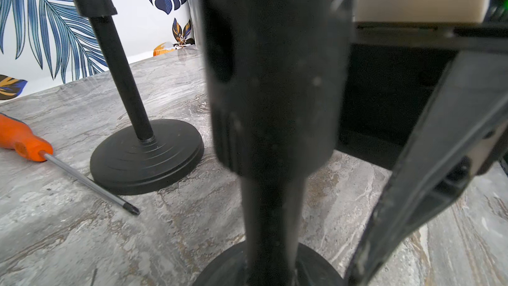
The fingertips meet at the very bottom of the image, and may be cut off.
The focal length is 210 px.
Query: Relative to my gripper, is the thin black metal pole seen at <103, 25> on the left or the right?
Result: left
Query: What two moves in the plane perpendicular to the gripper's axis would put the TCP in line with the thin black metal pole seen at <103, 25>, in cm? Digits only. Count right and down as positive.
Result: [-13.2, -9.8]
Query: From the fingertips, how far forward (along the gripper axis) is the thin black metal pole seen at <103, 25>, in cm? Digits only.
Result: 12.5
